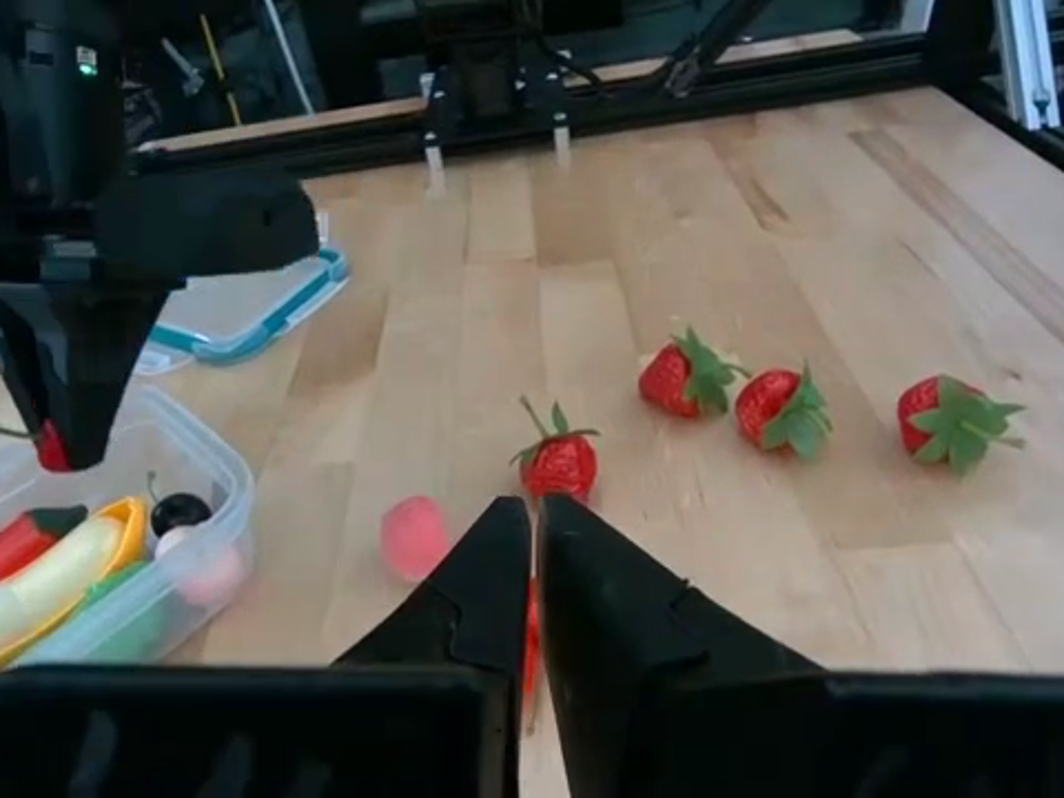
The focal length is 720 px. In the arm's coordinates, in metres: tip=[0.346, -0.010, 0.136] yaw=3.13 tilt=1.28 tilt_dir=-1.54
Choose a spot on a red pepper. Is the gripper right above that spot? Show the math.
Red pepper: at (34, 530)
Going straight down, the gripper lands: below the picture
Error right in the picture ~ -0.209 m
Error up in the picture ~ 0.129 m
Picture right, in the arm's axes = (cos(yaw), sin(yaw)) = (cos(3.13), sin(3.13)) = (-1.000, 0.012)
Picture up, in the arm's axes = (-sin(yaw), cos(yaw)) = (-0.012, -1.000)
Move = error right * picture right + error up * picture up = -0.209 * (-1.000, 0.012) + 0.129 * (-0.012, -1.000) = (0.207, -0.132) m
Target = tip + move = (0.346, -0.010) + (0.207, -0.132) = (0.553, -0.142) m
Distance to move = sqrt(0.207**2 + (-0.132)**2) = 0.246 m
Lined up (within 0.02 m)? 0.246 >= 0.02, so no
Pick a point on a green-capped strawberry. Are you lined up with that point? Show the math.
Green-capped strawberry: at (783, 420)
Going straight down, the gripper lands: below the picture
Error right in the picture ~ 0.099 m
Error up in the picture ~ 0.150 m
Picture right, in the arm's axes = (cos(yaw), sin(yaw)) = (cos(3.13), sin(3.13)) = (-1.000, 0.012)
Picture up, in the arm's axes = (-sin(yaw), cos(yaw)) = (-0.012, -1.000)
Move = error right * picture right + error up * picture up = 0.099 * (-1.000, 0.012) + 0.150 * (-0.012, -1.000) = (-0.101, -0.149) m
Target = tip + move = (0.346, -0.010) + (-0.101, -0.149) = (0.245, -0.159) m
Distance to move = sqrt((-0.101)**2 + (-0.149)**2) = 0.180 m
Lined up (within 0.02 m)? 0.180 >= 0.02, so no
